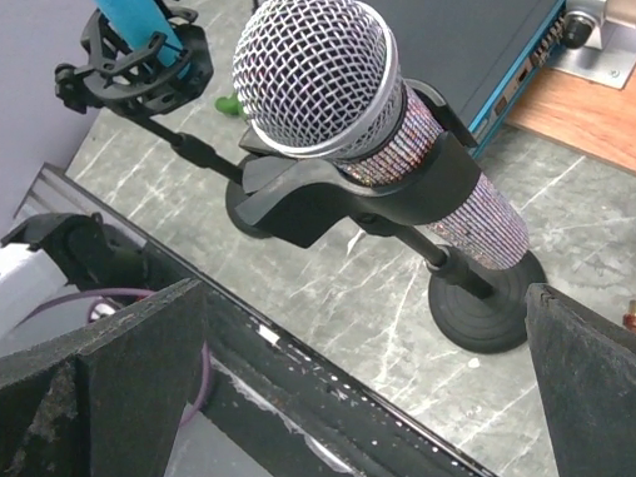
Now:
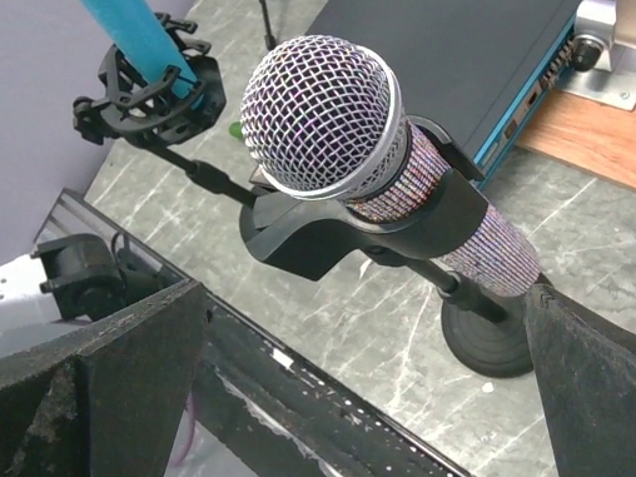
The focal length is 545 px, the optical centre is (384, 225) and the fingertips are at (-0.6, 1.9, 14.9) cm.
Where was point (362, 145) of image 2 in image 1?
[357, 99]
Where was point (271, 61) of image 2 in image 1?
[264, 12]
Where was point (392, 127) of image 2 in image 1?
[388, 82]
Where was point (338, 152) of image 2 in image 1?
[333, 106]
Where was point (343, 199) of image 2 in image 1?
[336, 159]
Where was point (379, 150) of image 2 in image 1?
[375, 106]
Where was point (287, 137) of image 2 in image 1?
[281, 89]
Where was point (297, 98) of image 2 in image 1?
[292, 48]
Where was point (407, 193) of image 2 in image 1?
[401, 154]
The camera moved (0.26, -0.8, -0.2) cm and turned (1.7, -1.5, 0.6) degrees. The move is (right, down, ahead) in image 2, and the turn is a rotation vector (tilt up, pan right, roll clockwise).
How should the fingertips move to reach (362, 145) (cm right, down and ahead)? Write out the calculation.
Same point in image 1: (357, 99)
Lens distortion: small
Corrected for the turn = (357, 99) rotated by (-1.7, 1.5, -0.6) degrees = (370, 116)
Shift in y = 116 - 145 = -29 px
Pixels from centre = 116 - 225 = -109 px
Depth = (focal length * move down - pixels from centre * move ahead) / shift = (545 * (-0.8) - (-109) * (-0.2)) / (-29) = (-436 - 21.8) / (-29) = -457.8 / (-29) = 15.8 cm
Right of the camera = (x - centre x) * depth / focal length = (362 - 384) * 15.8 / 545 = -0.6 cm
Down from the camera = (y - centre y) * depth / focal length = (145 - 225) * 15.8 / 545 = -2.3 cm
From the fingertips = (right, down, depth) - fingertips = (-0.6, -2.3, 15.8) - (-0.6, 1.9, 14.9) = (0.0, -4.2, 0.9) cm
Between the fingers? no
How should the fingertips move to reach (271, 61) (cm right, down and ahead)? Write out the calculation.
Same point in image 1: (264, 12)
Lens distortion: small
Corrected for the turn = (264, 12) rotated by (-1.7, 1.5, -0.6) degrees = (278, 33)
Shift in y = 33 - 61 = -28 px
Pixels from centre = 33 - 225 = -192 px
Depth = (focal length * move down - pixels from centre * move ahead) / shift = (545 * (-0.8) - (-192) * (-0.2)) / (-28) = (-436 - 38.4) / (-28) = -474.4 / (-28) = 16.9 cm
Right of the camera = (x - centre x) * depth / focal length = (271 - 384) * 16.9 / 545 = -3.5 cm
Down from the camera = (y - centre y) * depth / focal length = (61 - 225) * 16.9 / 545 = -5.1 cm
From the fingertips = (right, down, depth) - fingertips = (-3.5, -5.1, 16.9) - (-0.6, 1.9, 14.9) = (-2.9, -7.0, 2.0) cm
Between the fingers? no
